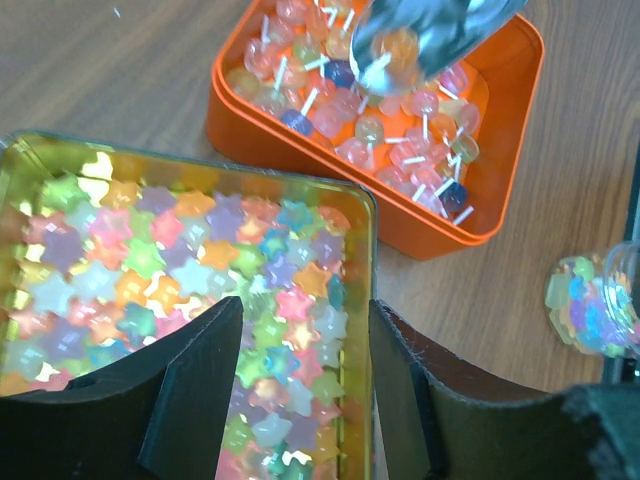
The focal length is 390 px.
(1) Horizontal alignment with the shiny metal scoop requires moving which way, left or right?
Solution: Confirmed: right.
(2) Horizontal alignment with the orange tray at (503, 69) requires moving which way, left or right?
Solution: Confirmed: right.
(3) how far ahead along the gripper direction is the shiny metal scoop
Solution: 14.8 cm more.
(4) how far till the fingertips are even with the orange tray
Solution: 23.3 cm forward.
